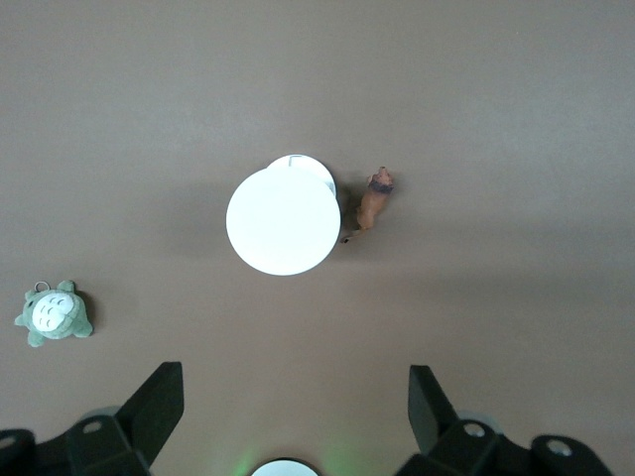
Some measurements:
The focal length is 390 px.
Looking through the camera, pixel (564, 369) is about 652mm away.
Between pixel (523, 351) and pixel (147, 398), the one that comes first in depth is pixel (147, 398).
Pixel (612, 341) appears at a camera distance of 640mm.
